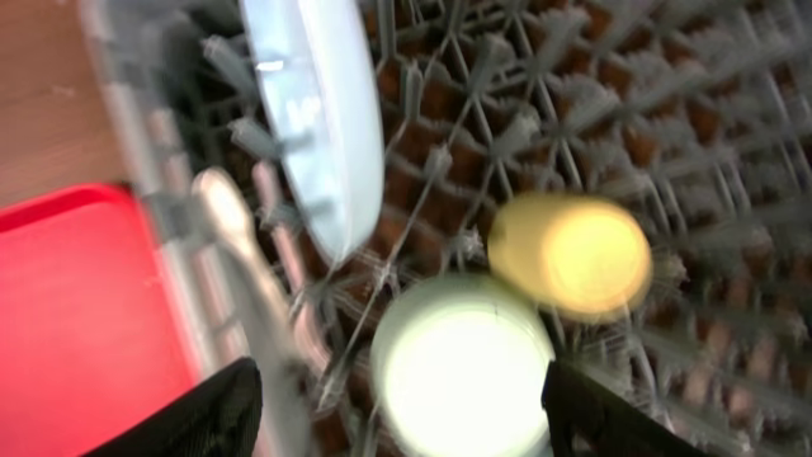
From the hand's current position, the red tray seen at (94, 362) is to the left.
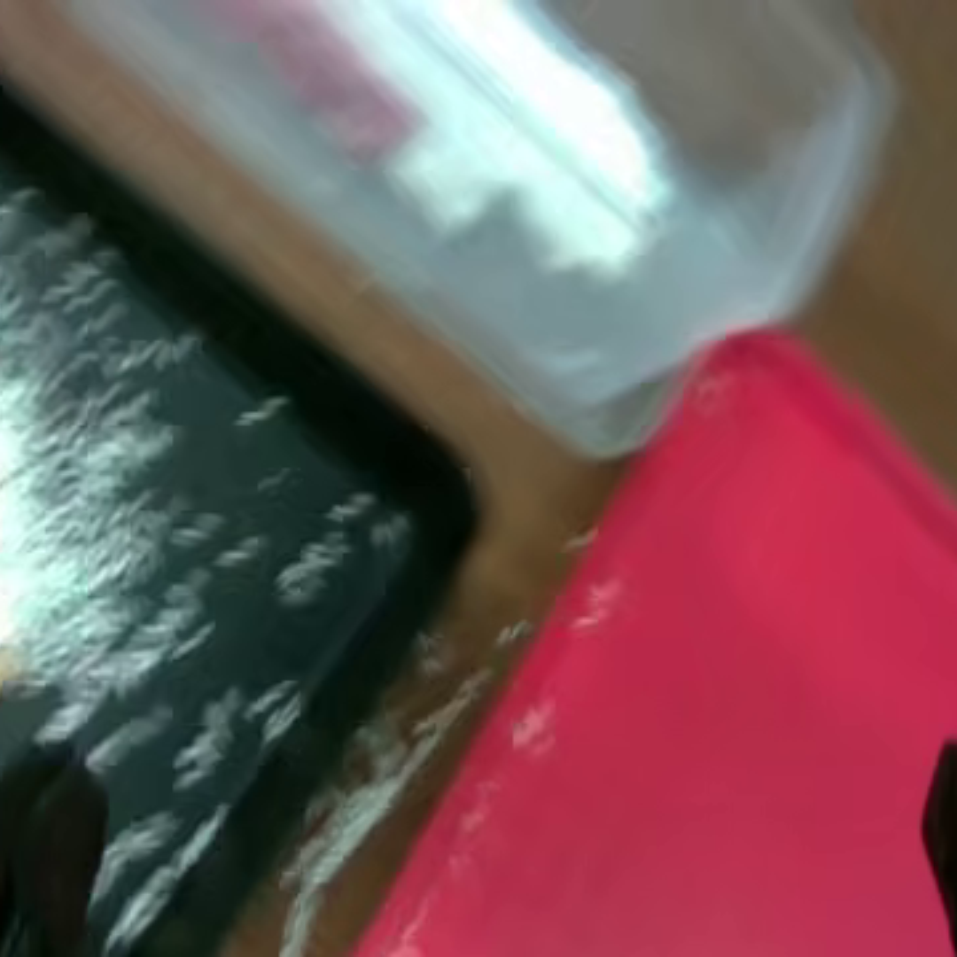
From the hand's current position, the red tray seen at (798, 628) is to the right.
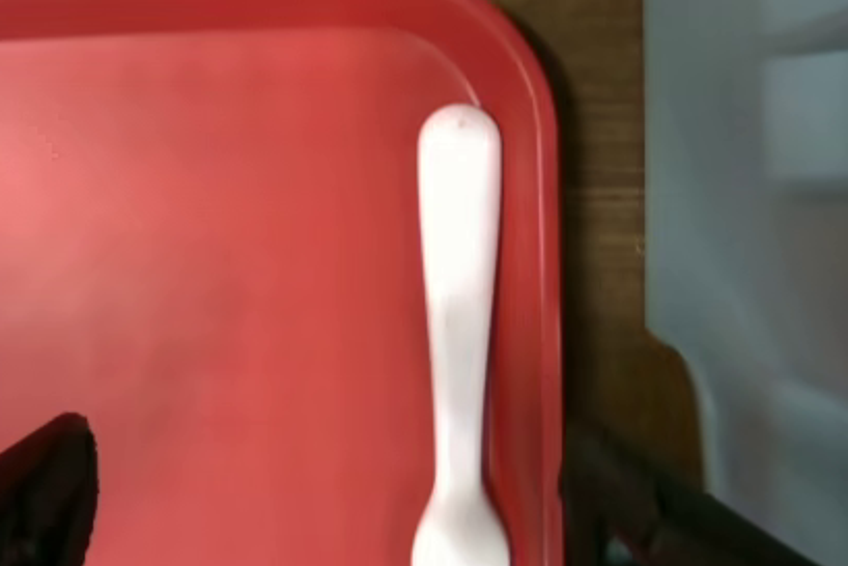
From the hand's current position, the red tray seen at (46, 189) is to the left.
